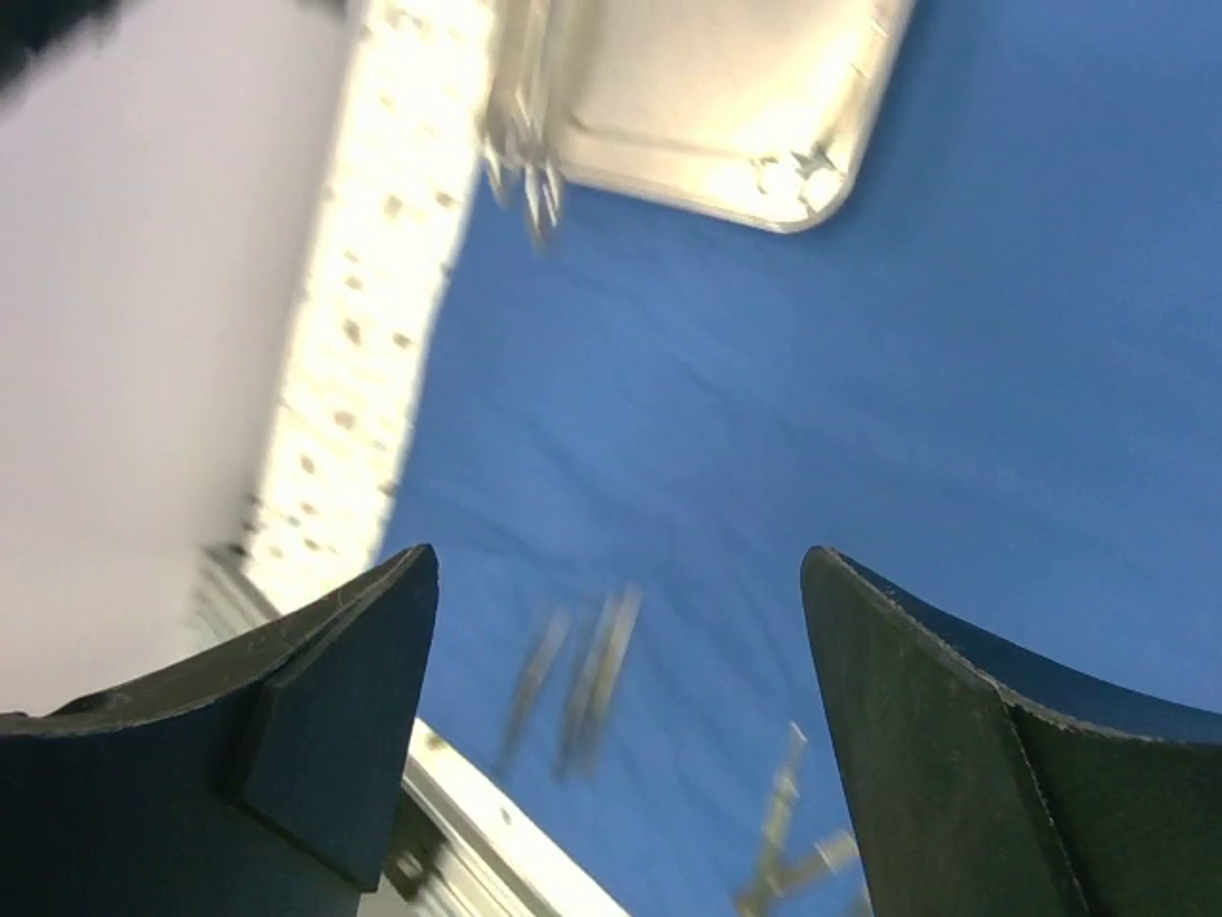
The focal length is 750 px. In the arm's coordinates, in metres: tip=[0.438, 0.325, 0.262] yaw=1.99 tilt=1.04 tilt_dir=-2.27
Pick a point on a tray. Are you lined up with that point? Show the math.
Tray: at (728, 109)
Spot straight below the gripper: (939, 515)
Gap right in the image ≈ -0.101 m
Gap up in the image ≈ 0.210 m
Image right, in the arm's axes = (cos(yaw), sin(yaw)) = (cos(1.99), sin(1.99)) = (-0.407, 0.913)
Image up, in the arm's axes = (-sin(yaw), cos(yaw)) = (-0.913, -0.407)
Move = gap right × image right + gap up × image up = -0.101 × (-0.407, 0.913) + 0.210 × (-0.913, -0.407) = (-0.151, -0.178) m
Target = tip + move = (0.438, 0.325) + (-0.151, -0.178) = (0.287, 0.147) m
Length of the move = √((-0.151)² + (-0.178)²) = 0.233 m
Lined up (within 0.02 m)? 0.233 ≥ 0.02, so no
